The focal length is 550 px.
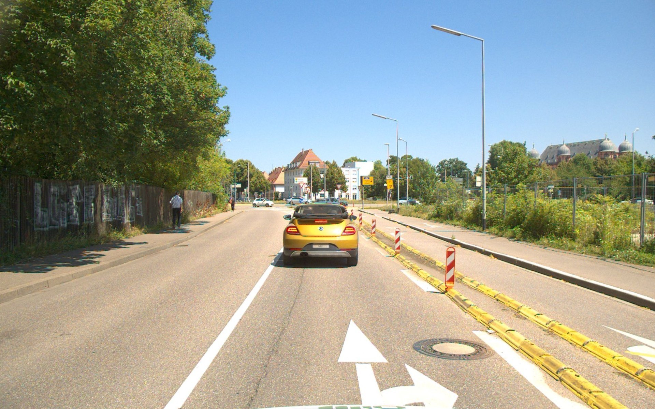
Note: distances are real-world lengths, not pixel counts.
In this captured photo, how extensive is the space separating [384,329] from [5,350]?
4277 mm

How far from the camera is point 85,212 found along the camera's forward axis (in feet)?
59.9

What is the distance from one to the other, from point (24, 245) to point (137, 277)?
4097mm

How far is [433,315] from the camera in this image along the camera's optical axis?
25.2ft

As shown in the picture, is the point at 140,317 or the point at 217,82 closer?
the point at 140,317

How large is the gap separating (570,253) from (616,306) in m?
6.91

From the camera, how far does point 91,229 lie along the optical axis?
1888 centimetres

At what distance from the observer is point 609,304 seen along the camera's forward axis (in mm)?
8807

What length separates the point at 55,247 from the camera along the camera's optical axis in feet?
49.5

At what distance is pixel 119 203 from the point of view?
70.4 ft

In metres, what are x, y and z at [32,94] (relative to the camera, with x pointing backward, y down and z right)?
(-9.96, -1.84, -5.43)

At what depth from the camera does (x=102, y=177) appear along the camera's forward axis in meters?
19.4

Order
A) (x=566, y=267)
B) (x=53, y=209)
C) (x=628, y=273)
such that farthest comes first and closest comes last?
(x=53, y=209) > (x=566, y=267) > (x=628, y=273)

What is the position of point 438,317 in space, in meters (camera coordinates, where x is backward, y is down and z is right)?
(-7.62, 1.54, 1.46)

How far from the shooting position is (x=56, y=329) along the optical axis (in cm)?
690

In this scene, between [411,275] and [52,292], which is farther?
[411,275]

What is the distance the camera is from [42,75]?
11.1 metres

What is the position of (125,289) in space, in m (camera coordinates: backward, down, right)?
(-10.11, 1.55, -3.82)

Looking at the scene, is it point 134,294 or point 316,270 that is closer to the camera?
point 134,294

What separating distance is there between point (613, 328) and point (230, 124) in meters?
18.4

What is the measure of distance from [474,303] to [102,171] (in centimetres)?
1569

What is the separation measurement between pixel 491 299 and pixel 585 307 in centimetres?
143

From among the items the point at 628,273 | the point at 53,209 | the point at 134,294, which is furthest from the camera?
the point at 53,209
